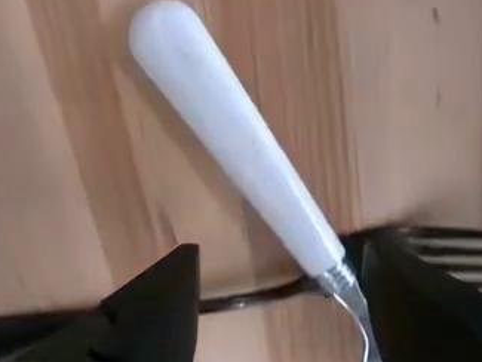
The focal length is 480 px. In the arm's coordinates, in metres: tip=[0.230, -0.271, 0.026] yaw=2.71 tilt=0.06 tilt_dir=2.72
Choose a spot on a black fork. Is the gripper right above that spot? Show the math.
Black fork: at (258, 300)
Where the gripper would land: (269, 206)
Gap right in the image ≈ -0.002 m
Gap up in the image ≈ -0.035 m
Image right, in the arm's axes = (cos(yaw), sin(yaw)) = (cos(2.71), sin(2.71)) = (-0.908, 0.418)
Image up, in the arm's axes = (-sin(yaw), cos(yaw)) = (-0.418, -0.908)
Move = gap right * image right + gap up * image up = -0.002 * (-0.908, 0.418) + (-0.035) * (-0.418, -0.908) = (0.016, 0.031) m
Goal = tip + move = (0.230, -0.271) + (0.016, 0.031) = (0.246, -0.240) m
Length of the move = sqrt(0.016^2 + 0.031^2) = 0.035 m
Lined up (within 0.02 m)? 0.035 >= 0.02, so no
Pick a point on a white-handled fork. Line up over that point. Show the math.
White-handled fork: at (236, 135)
Where the gripper would land: (269, 206)
Gap right in the image ≈ -0.009 m
Gap up in the image ≈ 0.021 m
Image right, in the arm's axes = (cos(yaw), sin(yaw)) = (cos(2.71), sin(2.71)) = (-0.908, 0.418)
Image up, in the arm's axes = (-sin(yaw), cos(yaw)) = (-0.418, -0.908)
Move = gap right * image right + gap up * image up = -0.009 * (-0.908, 0.418) + 0.021 * (-0.418, -0.908) = (-0.001, -0.023) m
Goal = tip + move = (0.230, -0.271) + (-0.001, -0.023) = (0.229, -0.294) m
Length of the move = sqrt((-0.001)^2 + (-0.023)^2) = 0.023 m
Lined up before moving (within 0.02 m)? 0.023 >= 0.02, so no
